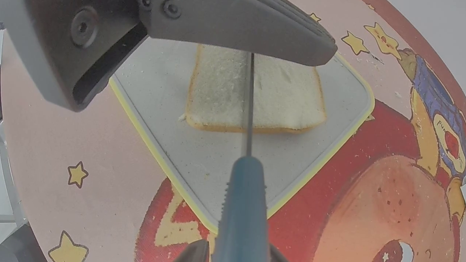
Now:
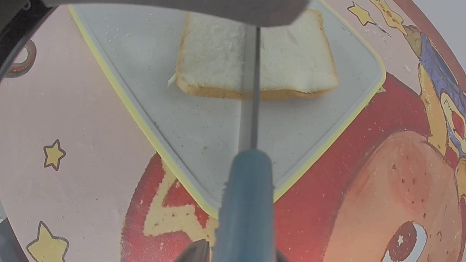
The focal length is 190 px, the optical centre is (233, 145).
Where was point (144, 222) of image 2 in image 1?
[155, 234]
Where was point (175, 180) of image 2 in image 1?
[182, 200]
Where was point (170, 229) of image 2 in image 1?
[177, 241]
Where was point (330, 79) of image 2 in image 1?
[318, 115]
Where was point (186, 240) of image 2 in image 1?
hidden
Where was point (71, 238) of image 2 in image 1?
[91, 246]
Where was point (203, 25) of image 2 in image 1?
[207, 67]
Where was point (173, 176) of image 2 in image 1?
[180, 197]
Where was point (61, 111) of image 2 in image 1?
[83, 137]
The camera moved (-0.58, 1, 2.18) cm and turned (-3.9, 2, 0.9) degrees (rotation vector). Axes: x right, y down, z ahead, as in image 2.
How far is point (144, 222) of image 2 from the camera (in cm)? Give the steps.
Same point in image 1: (155, 234)
Lens distortion: too large to triangulate
Depth by eye ≈ 10.1 cm
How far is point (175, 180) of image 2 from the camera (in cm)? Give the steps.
Same point in image 1: (182, 200)
Lens distortion: small
Without the rotation = (182, 200) rotated by (3.9, -2, -0.9) degrees = (177, 188)
Shift in y = 188 − 180 = 8 px, too small to triangulate
Depth by eye ≈ 10.8 cm
